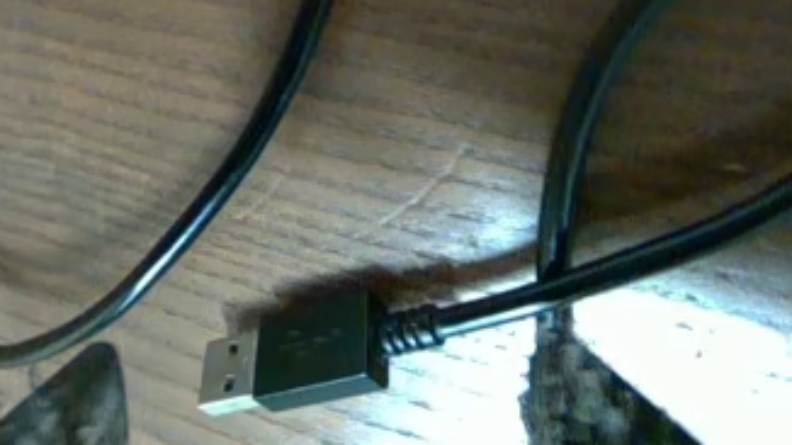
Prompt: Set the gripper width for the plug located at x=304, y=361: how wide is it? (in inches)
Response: 0.6

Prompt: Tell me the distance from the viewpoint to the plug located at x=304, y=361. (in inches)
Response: 4.9

